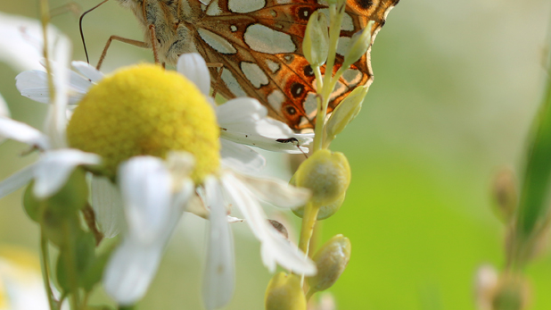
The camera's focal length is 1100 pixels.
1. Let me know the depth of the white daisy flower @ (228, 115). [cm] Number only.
9.8
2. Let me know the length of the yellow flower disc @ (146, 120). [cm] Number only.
1.2
